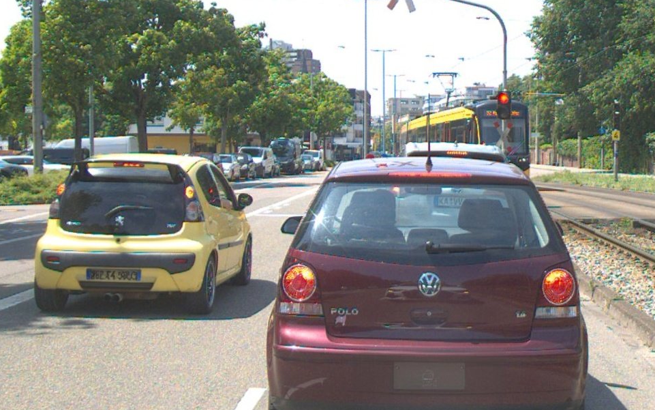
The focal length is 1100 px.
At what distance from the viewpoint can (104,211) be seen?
32.8 ft

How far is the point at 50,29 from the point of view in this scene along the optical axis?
39.0 meters

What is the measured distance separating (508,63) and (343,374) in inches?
1002

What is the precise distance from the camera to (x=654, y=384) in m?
7.43

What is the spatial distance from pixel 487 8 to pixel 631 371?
2270 centimetres

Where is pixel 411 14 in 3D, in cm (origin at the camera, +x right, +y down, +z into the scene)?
(228, -494, 2973)

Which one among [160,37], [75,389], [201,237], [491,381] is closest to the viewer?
[491,381]

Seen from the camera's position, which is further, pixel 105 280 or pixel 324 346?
pixel 105 280

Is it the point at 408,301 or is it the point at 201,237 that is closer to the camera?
the point at 408,301

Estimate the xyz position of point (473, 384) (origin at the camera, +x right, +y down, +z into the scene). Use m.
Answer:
(0.67, 0.79, 5.09)

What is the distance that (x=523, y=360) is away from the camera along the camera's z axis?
509cm

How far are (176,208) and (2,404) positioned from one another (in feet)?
11.1

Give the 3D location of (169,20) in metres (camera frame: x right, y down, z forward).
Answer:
(-7.32, -8.17, 51.67)

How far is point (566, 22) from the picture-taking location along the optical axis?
236 ft

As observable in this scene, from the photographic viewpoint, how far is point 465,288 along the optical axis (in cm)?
515

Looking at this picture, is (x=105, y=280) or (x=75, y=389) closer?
(x=75, y=389)

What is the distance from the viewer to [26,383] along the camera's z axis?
7.49 meters

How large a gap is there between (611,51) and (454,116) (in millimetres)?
27738

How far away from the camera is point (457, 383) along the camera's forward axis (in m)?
5.08

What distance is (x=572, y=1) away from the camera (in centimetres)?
7039

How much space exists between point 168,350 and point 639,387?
3573 millimetres

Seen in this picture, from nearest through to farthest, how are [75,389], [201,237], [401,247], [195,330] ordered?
1. [401,247]
2. [75,389]
3. [195,330]
4. [201,237]

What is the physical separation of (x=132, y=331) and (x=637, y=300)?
523 centimetres
